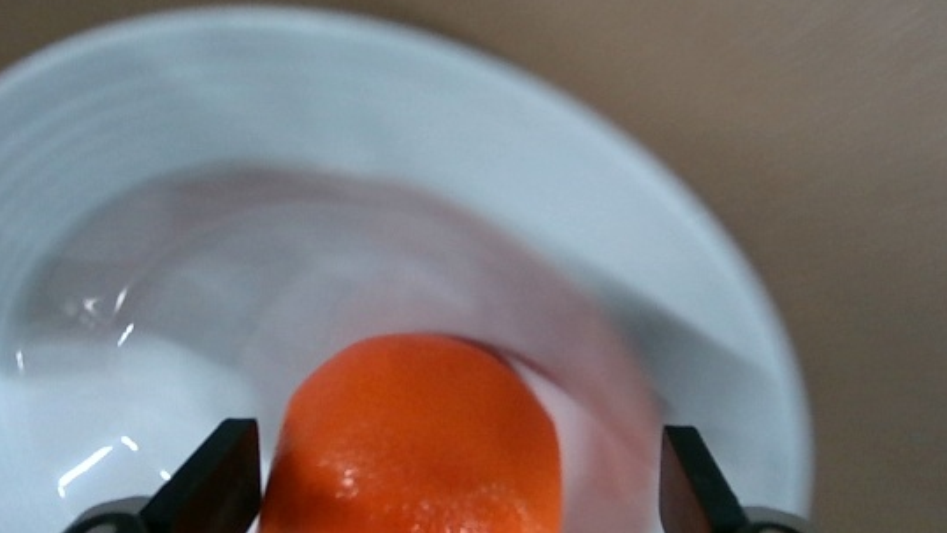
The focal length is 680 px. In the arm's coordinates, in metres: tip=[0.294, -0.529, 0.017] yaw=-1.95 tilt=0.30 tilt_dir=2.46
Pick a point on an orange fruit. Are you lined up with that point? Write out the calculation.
Orange fruit: pixel (408, 479)
Where the gripper would land: (461, 462)
Error right in the image: about -0.006 m
Error up in the image: about 0.020 m (measured in the arm's xy plane; from this camera angle, the point appears below the landing spot)
Image right, in the arm's axes = (cos(yaw), sin(yaw)) = (cos(-1.95), sin(-1.95)) = (-0.370, -0.929)
Image up, in the arm's axes = (-sin(yaw), cos(yaw)) = (0.929, -0.370)
Move = error right * image right + error up * image up = -0.006 * (-0.370, -0.929) + 0.020 * (0.929, -0.370) = (0.021, -0.002) m
New position = tip + move = (0.294, -0.529) + (0.021, -0.002) = (0.315, -0.531) m
Distance to move = sqrt(0.021^2 + (-0.002)^2) = 0.021 m
Lined up (within 0.02 m)? 0.021 >= 0.02, so no
